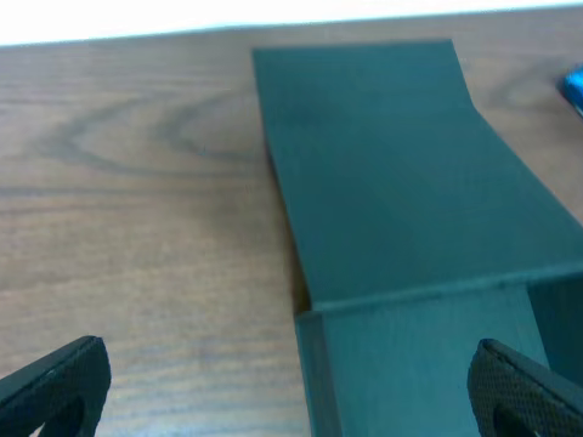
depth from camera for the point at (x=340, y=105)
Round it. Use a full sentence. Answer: Seen from the camera, the point at (x=340, y=105) lies at a depth of 36 centimetres.
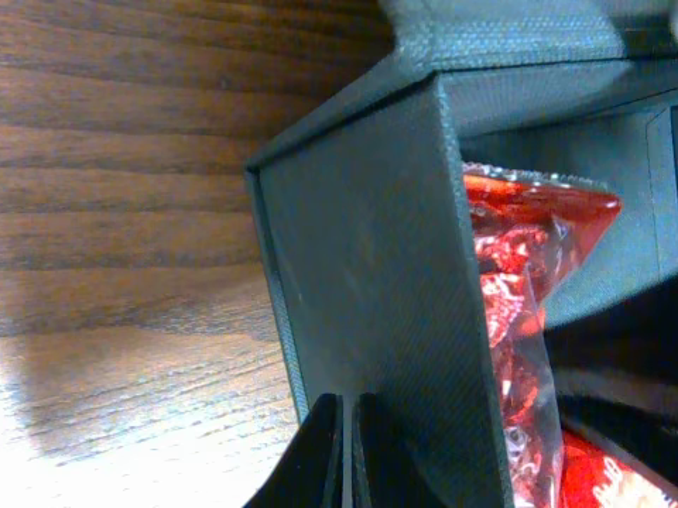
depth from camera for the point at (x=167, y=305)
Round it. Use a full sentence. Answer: Seen from the camera, the point at (x=167, y=305) lies at a depth of 12 centimetres.
